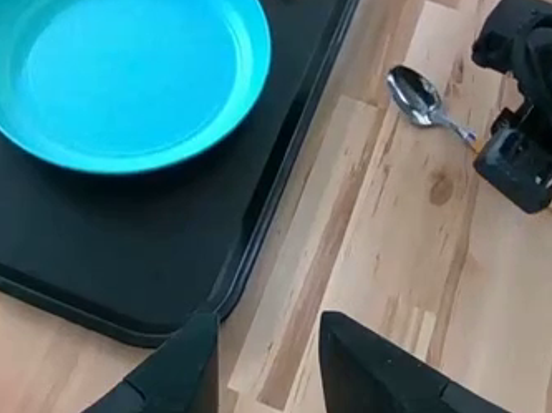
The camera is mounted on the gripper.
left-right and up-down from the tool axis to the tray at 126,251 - 9.1 cm to the left / 9.4 cm down.
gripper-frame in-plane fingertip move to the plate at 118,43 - 11.1 cm to the left / 6.2 cm up.
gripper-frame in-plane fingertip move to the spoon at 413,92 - 15.5 cm to the right / 2.1 cm up.
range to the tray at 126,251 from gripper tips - 32.9 cm.
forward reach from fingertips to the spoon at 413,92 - 40.4 cm.
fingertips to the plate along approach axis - 42.3 cm.
